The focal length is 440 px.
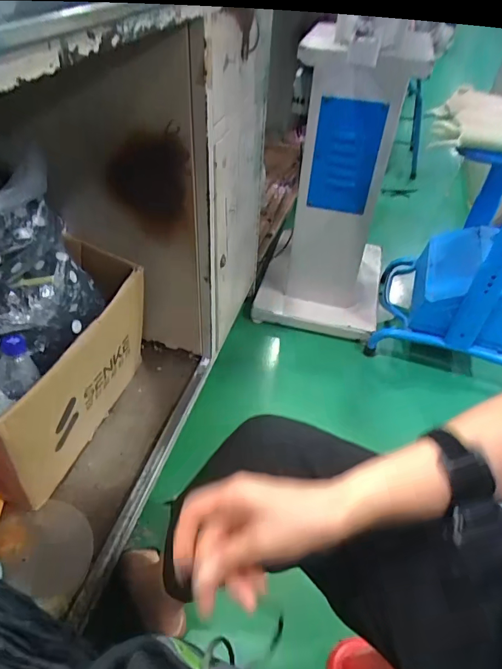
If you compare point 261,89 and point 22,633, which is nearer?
point 22,633

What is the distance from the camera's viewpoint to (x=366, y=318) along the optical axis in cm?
127.0

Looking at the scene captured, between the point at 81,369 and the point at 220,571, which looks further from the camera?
the point at 81,369

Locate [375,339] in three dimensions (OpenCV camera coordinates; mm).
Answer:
(342, 14, 1199)

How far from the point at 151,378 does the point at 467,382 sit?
86.1 cm

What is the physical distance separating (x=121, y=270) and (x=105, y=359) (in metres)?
0.217

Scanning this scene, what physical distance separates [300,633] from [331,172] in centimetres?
96.2

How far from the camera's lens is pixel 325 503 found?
327mm

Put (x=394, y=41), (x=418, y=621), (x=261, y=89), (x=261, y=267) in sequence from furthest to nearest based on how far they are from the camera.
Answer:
1. (x=261, y=267)
2. (x=261, y=89)
3. (x=394, y=41)
4. (x=418, y=621)

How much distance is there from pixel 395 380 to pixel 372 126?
0.678 metres

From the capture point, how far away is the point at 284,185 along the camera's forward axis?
1934 millimetres

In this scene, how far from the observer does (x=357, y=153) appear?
1.011m

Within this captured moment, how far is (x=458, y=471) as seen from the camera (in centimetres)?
33.1

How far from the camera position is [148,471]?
806mm

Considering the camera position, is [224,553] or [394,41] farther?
[394,41]

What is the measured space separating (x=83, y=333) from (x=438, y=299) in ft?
2.984

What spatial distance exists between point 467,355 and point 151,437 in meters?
0.868

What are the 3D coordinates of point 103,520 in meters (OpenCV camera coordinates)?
(-0.260, 0.330, 0.772)

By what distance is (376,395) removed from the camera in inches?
50.11

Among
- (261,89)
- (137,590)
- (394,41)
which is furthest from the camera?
(261,89)

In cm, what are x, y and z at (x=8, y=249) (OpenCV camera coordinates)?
(-33.8, -11.8, 61.0)

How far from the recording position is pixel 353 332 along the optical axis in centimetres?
126.6

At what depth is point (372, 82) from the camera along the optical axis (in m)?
0.946
